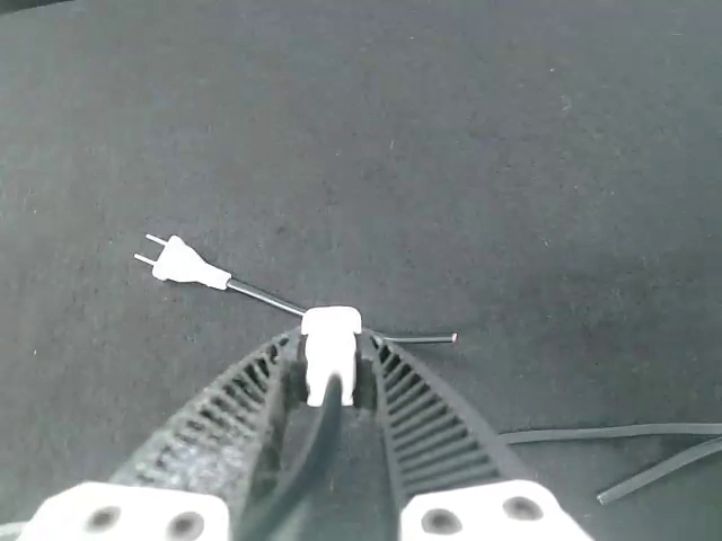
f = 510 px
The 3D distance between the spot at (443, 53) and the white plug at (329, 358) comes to 23.7 cm.
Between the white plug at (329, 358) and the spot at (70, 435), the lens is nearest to the white plug at (329, 358).
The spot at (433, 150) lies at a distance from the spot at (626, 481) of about 18.0 cm.
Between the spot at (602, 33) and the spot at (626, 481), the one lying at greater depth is the spot at (602, 33).
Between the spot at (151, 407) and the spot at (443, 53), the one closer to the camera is the spot at (151, 407).
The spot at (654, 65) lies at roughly 27.6 cm from the camera.
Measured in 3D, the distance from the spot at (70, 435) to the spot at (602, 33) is 35.5 cm.
